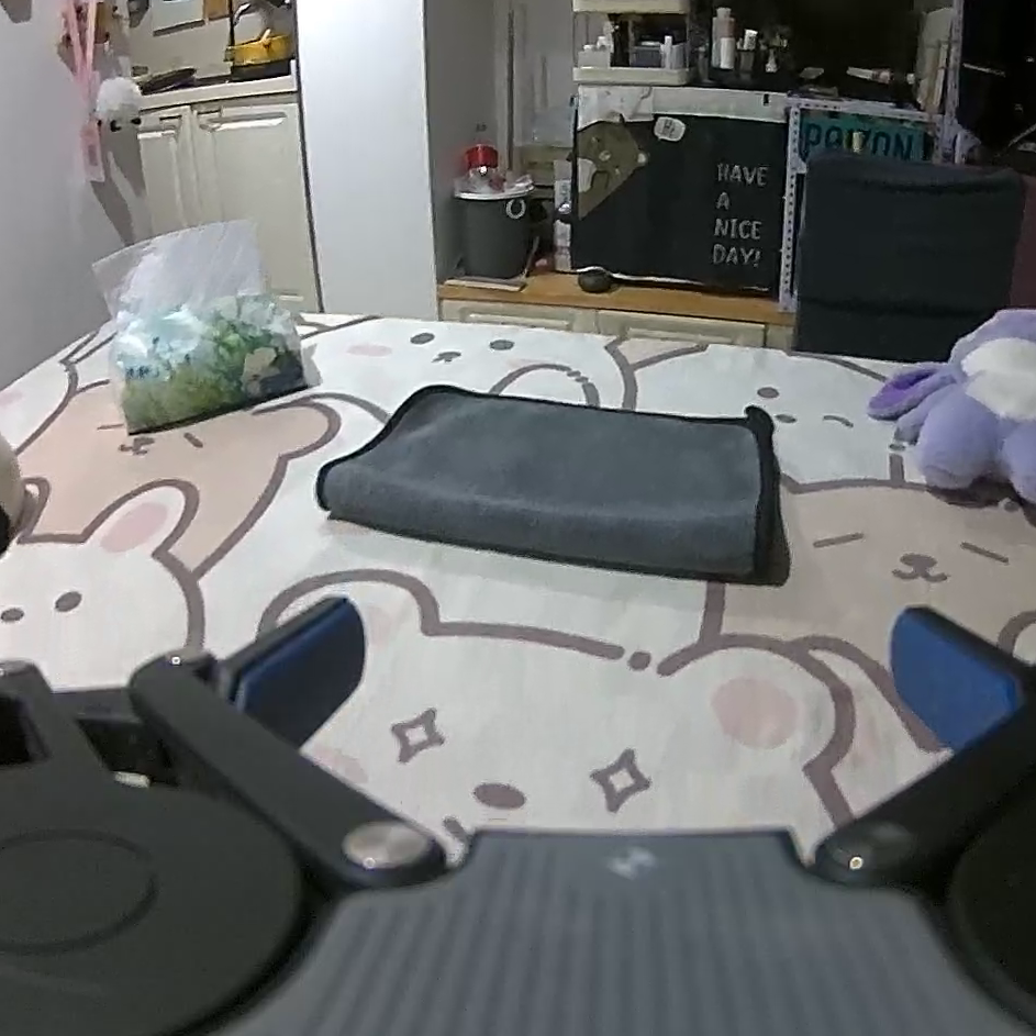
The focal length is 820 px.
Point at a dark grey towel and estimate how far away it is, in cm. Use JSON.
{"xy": [557, 477], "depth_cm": 56.3}
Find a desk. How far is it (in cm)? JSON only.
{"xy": [631, 698], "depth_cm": 40.5}
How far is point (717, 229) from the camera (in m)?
2.298
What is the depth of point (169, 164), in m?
2.430
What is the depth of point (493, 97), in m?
2.569
